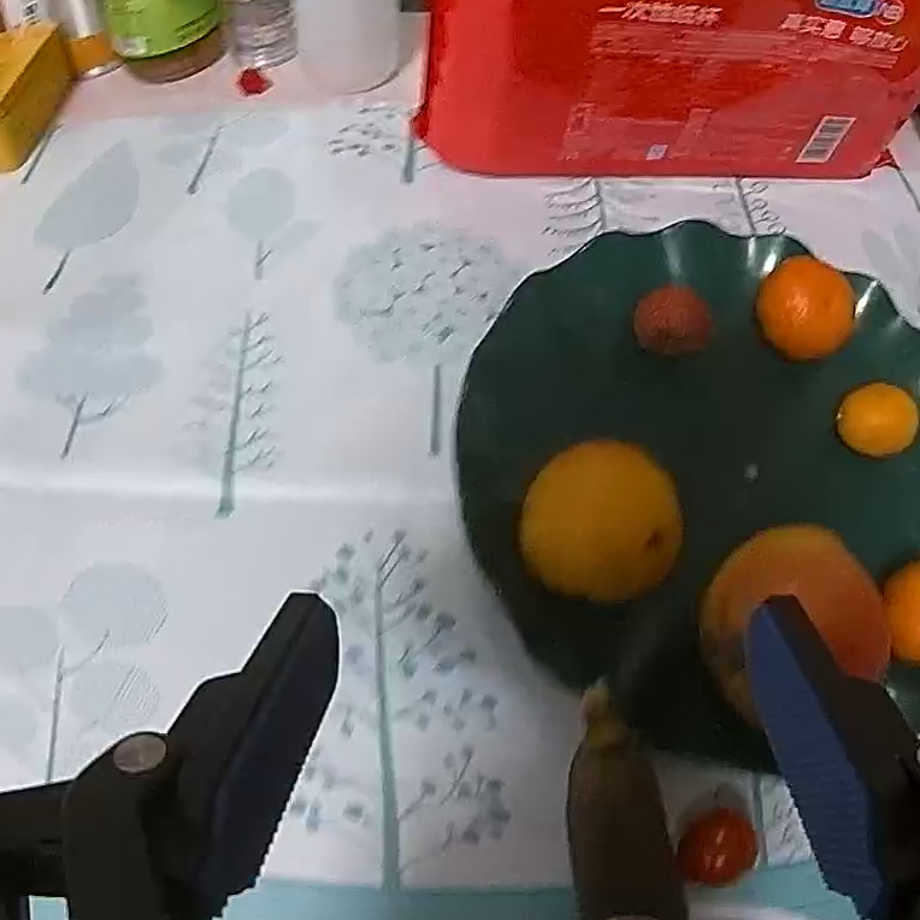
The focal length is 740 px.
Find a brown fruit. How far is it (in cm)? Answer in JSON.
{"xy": [673, 318], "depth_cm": 29.7}
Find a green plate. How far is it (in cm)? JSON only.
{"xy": [754, 454], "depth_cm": 29.5}
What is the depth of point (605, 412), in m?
0.295
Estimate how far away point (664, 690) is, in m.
0.233
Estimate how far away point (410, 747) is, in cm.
22.8
